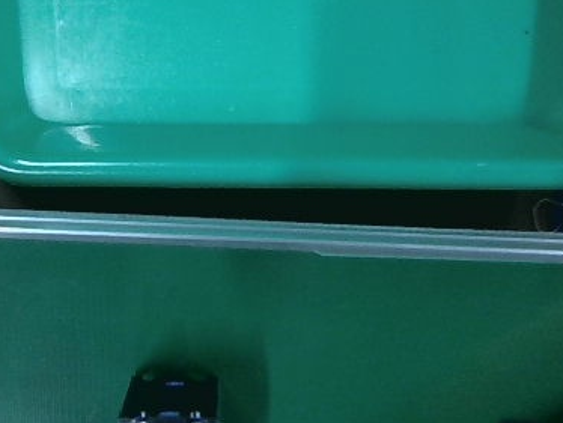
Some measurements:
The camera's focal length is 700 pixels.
Along the camera's viewing axis, the spot at pixel (200,71) is 0.267 m out.
In this image, the depth of the spot at pixel (15,26) is roughly 0.256 m.
The spot at pixel (200,71) lies at a distance from the spot at pixel (503,261) of about 0.129 m.
